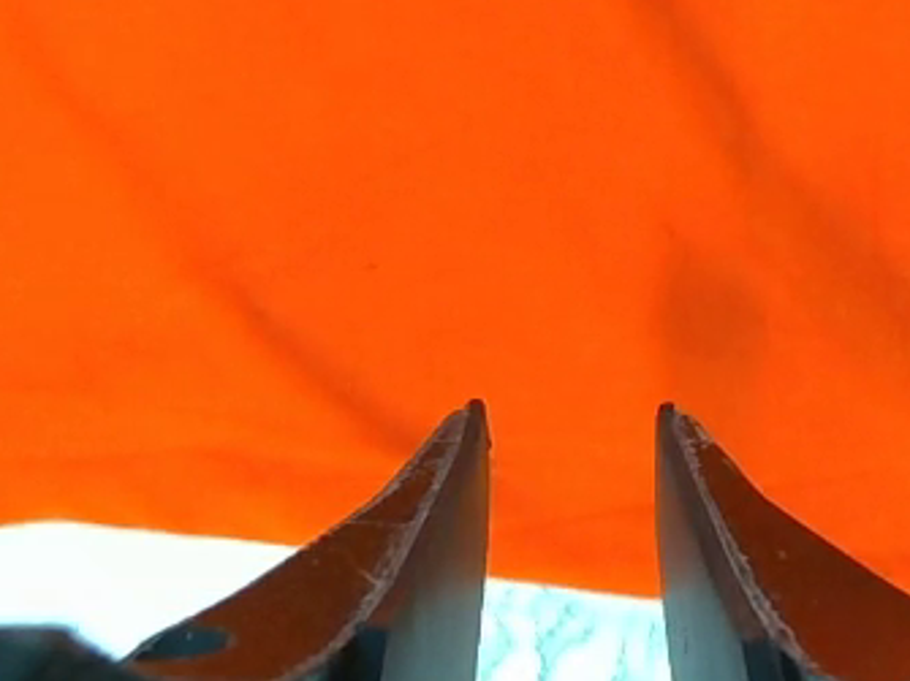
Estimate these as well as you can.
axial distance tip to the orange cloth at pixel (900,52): 3.2 inches.
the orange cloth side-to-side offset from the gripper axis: 2.4 inches right.
